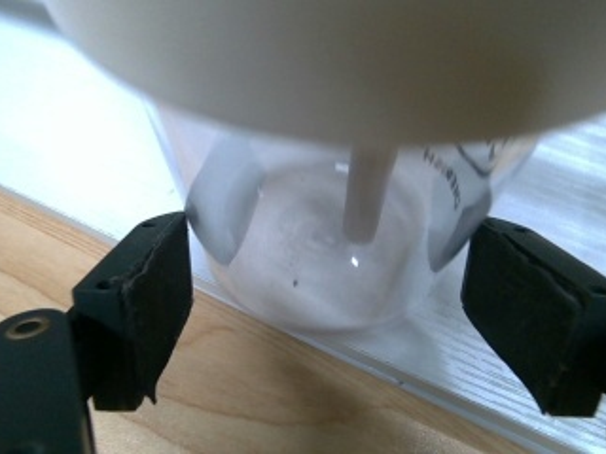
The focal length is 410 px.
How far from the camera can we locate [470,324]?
0.119 metres

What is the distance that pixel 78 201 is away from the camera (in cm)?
14.0

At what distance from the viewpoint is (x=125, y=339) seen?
0.219 ft

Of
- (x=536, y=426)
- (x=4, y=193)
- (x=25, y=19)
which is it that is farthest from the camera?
(x=25, y=19)

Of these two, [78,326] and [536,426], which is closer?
[78,326]

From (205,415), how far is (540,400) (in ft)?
0.287

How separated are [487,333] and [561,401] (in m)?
0.021

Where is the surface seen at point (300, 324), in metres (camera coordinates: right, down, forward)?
(-0.001, 0.025, 0.106)

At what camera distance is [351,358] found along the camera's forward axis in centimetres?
12.8

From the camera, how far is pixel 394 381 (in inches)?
4.89

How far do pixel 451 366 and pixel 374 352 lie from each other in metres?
0.021

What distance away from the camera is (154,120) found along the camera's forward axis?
0.154 meters

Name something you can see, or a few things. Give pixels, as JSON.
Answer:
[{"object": "clear jar", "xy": [322, 235]}]

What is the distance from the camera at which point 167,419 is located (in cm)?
11.8

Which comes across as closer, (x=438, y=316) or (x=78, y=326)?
(x=78, y=326)

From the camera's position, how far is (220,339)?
131 millimetres

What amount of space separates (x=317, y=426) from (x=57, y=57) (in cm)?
18.7

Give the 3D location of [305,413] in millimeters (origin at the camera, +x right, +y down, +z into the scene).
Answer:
(1, 54, 120)
